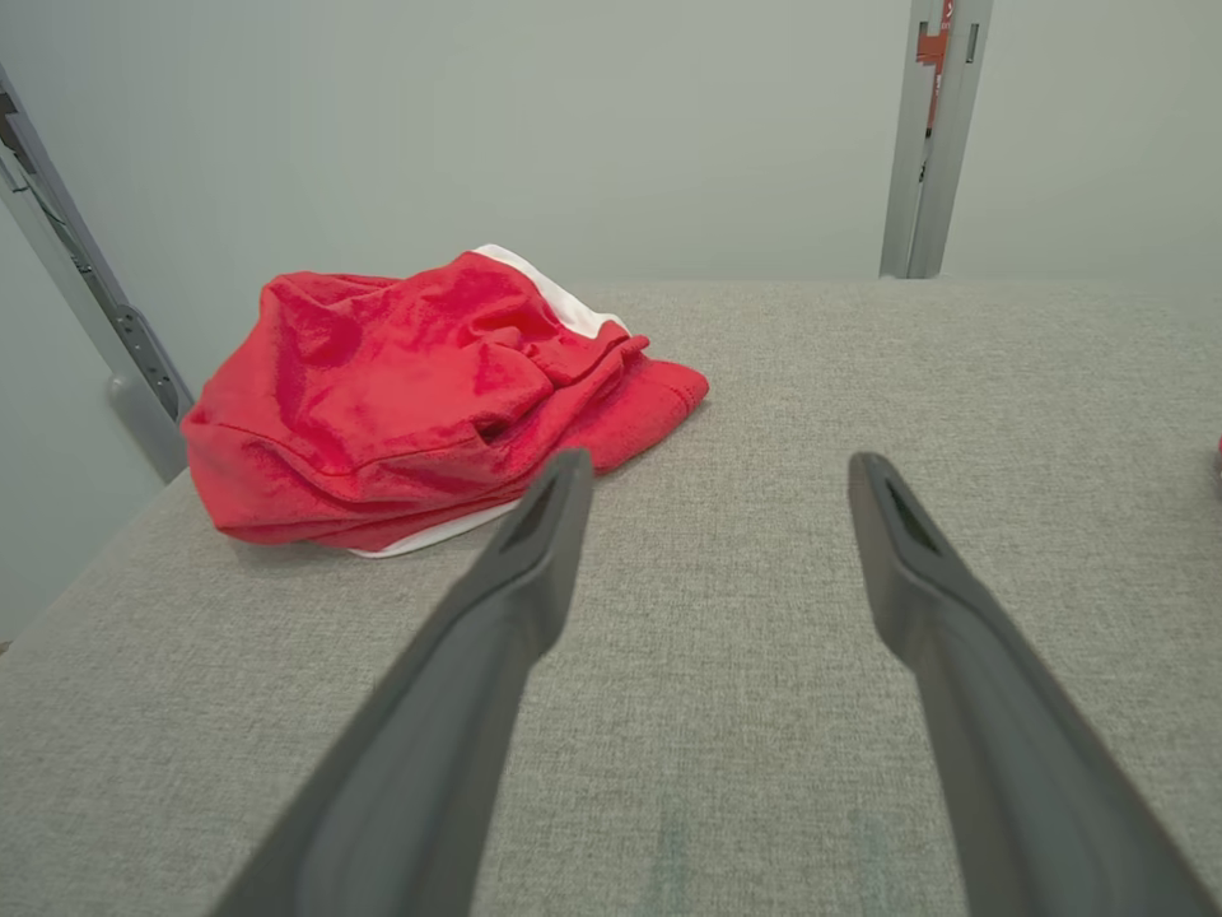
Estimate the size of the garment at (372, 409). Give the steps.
Actual size ≈ 19.5 cm
Endpoints: (186, 437), (681, 365)
Apparent size = √((681 − 186)² + (437 − 365)²) = 500 px
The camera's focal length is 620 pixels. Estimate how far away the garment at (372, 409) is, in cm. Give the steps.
Depth = focal length × actual size ÷ apparent size = 620 × 19.5 ÷ 500 = 24.2 cm
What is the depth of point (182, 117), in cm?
64.6
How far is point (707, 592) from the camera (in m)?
0.212
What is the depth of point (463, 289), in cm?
32.0
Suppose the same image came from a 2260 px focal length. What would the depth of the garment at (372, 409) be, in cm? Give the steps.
Depth = focal length × actual size ÷ apparent size = 2260 × 19.5 ÷ 500 = 88.1 cm
